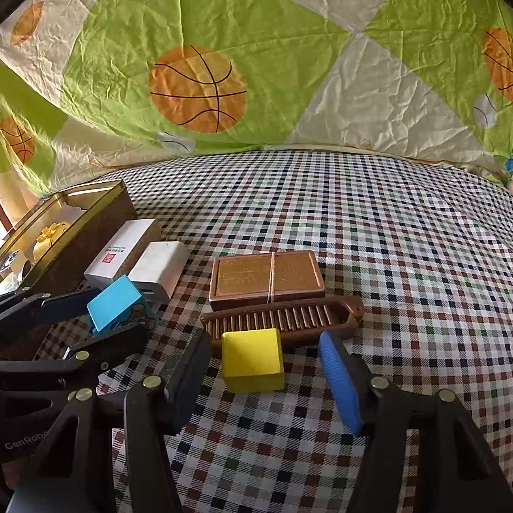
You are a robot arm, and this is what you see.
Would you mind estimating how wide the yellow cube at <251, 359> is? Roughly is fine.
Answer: 29 millimetres
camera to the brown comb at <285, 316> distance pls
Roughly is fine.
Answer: 142 millimetres
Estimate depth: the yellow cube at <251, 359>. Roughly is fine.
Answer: 108 millimetres
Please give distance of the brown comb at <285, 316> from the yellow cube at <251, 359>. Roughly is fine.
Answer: 41 millimetres
